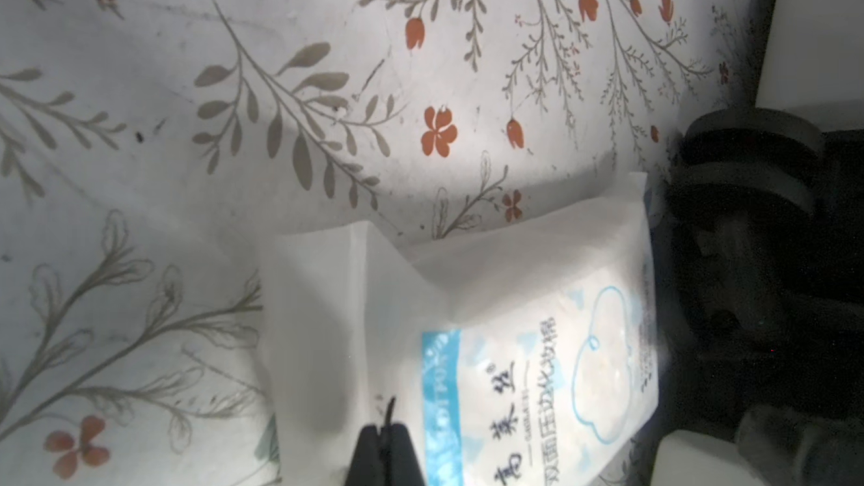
the white wipes packet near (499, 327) side relative to gripper (left/right) = right
the white wipes packet axial distance ahead of gripper = 3 centimetres
